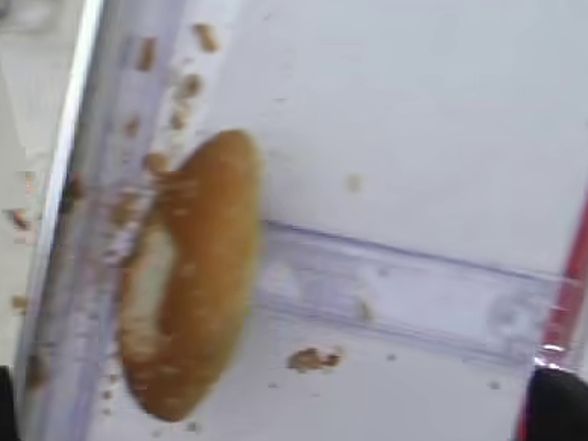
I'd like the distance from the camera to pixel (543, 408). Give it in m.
0.112 m.
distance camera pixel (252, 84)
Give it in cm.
26.3 cm.
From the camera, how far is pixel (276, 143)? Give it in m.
0.265 m.
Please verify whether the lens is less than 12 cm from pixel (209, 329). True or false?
False.
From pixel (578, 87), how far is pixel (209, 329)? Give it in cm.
15.8 cm.
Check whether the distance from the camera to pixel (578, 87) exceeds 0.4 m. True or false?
False.
